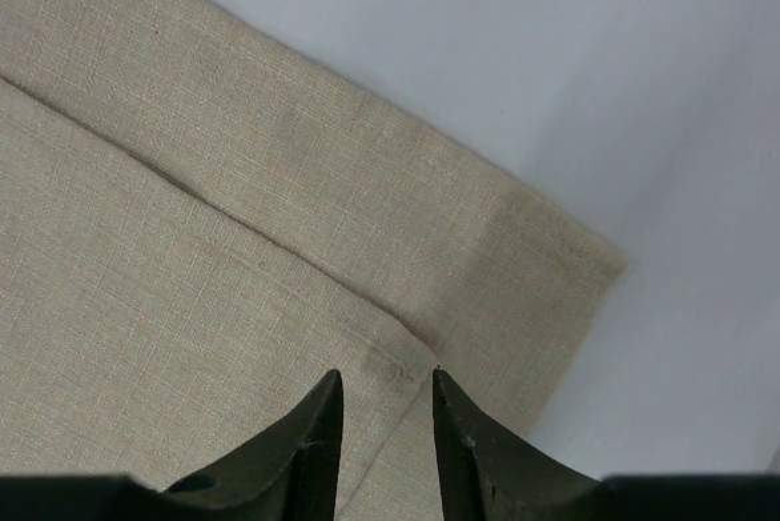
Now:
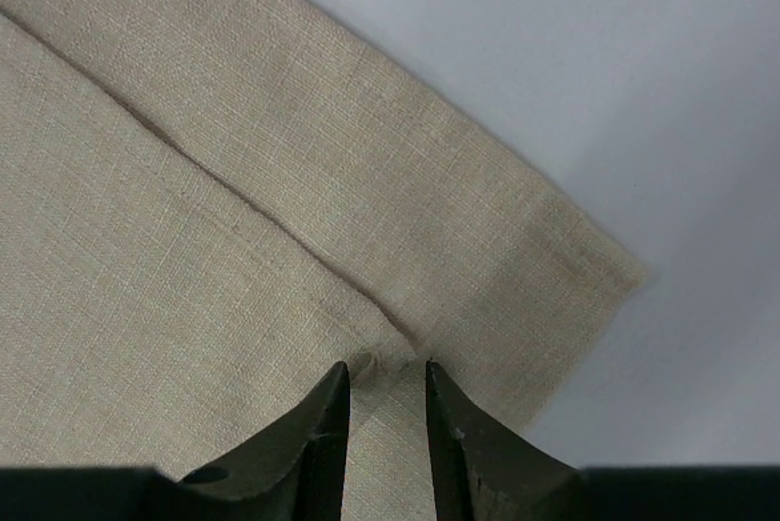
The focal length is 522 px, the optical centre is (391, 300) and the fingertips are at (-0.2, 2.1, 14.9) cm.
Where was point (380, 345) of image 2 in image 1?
[404, 354]
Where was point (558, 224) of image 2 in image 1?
[548, 228]
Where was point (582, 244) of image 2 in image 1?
[571, 242]
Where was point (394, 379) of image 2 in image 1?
[421, 384]
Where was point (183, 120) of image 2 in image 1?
[204, 173]
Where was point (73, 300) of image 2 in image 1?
[112, 349]
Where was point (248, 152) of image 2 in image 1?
[267, 195]
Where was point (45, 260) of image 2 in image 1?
[82, 315]
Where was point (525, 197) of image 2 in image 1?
[517, 208]
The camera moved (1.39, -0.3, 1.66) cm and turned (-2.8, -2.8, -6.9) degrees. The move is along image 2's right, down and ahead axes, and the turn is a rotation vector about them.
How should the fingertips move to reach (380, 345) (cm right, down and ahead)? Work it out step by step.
Same point in image 1: (404, 354)
Lens distortion: small
Corrected for the turn = (404, 354) rotated by (2.8, 2.8, 6.9) degrees = (424, 331)
Parallax in x = 424 - 380 = 44 px
Pixels from centre = 424 - 391 = 33 px
Depth = (focal length × move right - pixels from centre × move ahead) / parallax = (522 × 1.39 - 33 × 1.66) / 44 = (725.58 - 54.78) / 44 = 670.8 / 44 = 15.2 cm
Right of the camera = (x - centre x) × depth / focal length = (380 - 391) × 15.2 / 522 = -0.3 cm
Down from the camera = (y - centre y) × depth / focal length = (345 - 300) × 15.2 / 522 = 1.3 cm
Offset = (right, down, depth) - fingertips = (-0.3, 1.3, 15.2) - (-0.2, 2.1, 14.9) = (-0.1, -0.8, 0.3) cm
If I closed now, would that point be between the fingertips? maybe
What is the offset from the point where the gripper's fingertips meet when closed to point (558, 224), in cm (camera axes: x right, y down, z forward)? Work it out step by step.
Same point in image 1: (548, 228)
Lens distortion: small
Corrected for the turn = (548, 228) rotated by (2.8, 2.8, 6.9) degrees = (587, 222)
Parallax in x = 587 - 558 = 29 px
Pixels from centre = 587 - 391 = 196 px
Depth = (focal length × move right - pixels from centre × move ahead) / parallax = (522 × 1.39 - 196 × 1.66) / 29 = (725.58 - 325.36) / 29 = 400.22 / 29 = 13.8 cm
Right of the camera = (x - centre x) × depth / focal length = (558 - 391) × 13.8 / 522 = 4.4 cm
Down from the camera = (y - centre y) × depth / focal length = (224 - 300) × 13.8 / 522 = -2.0 cm
Offset = (right, down, depth) - fingertips = (4.4, -2.0, 13.8) - (-0.2, 2.1, 14.9) = (4.6, -4.1, -1.1) cm
If I closed now, would that point be between the fingertips? no
